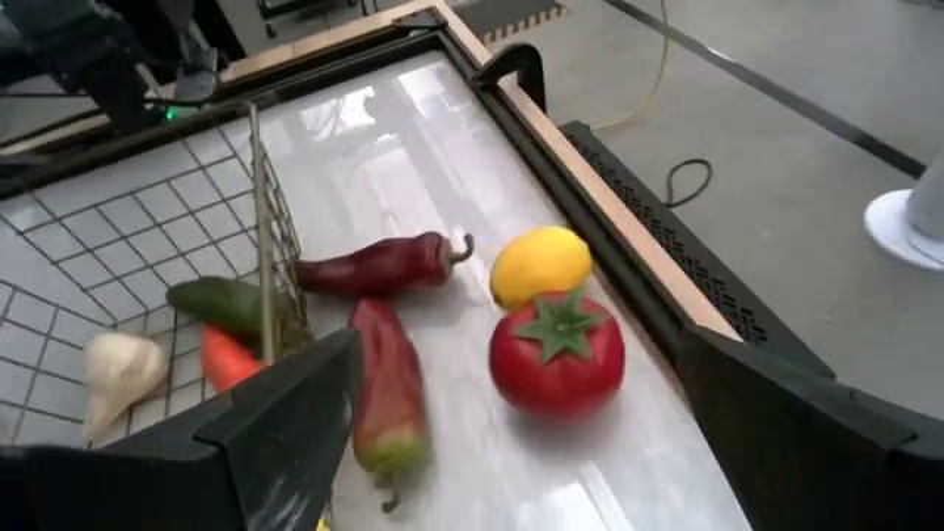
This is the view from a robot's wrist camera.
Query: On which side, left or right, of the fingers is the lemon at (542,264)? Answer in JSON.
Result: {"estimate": "right"}
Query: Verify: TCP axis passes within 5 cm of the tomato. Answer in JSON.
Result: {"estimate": false}
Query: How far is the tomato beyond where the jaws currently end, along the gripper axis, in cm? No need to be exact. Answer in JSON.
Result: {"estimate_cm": 10}
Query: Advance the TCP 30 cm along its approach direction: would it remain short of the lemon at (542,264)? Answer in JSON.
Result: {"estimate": false}
